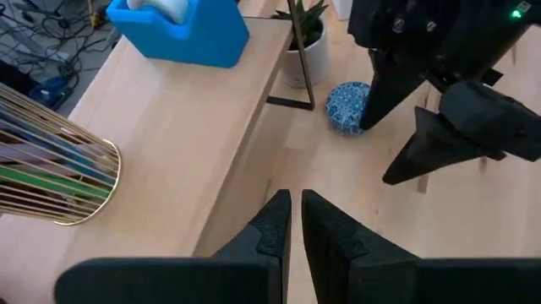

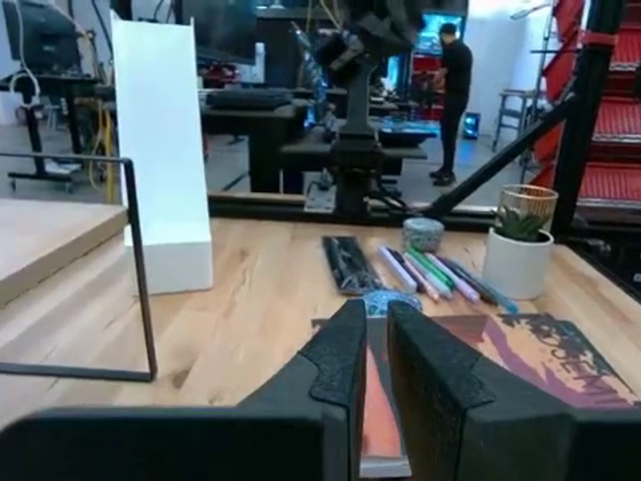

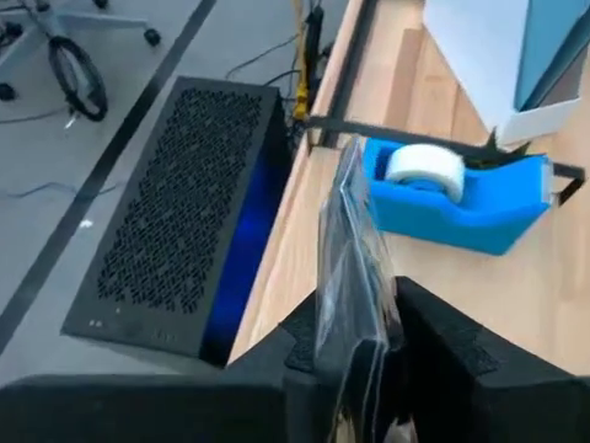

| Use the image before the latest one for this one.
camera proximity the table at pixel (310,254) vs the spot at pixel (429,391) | the spot at pixel (429,391) |
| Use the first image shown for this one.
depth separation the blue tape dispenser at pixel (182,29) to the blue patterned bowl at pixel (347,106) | 94 millimetres |
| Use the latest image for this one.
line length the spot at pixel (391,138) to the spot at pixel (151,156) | 679 millimetres |
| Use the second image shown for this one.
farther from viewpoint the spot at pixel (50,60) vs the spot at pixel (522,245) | the spot at pixel (50,60) |
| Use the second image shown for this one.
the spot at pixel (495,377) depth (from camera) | 65 millimetres |
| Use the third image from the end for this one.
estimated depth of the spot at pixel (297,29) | 254 millimetres |
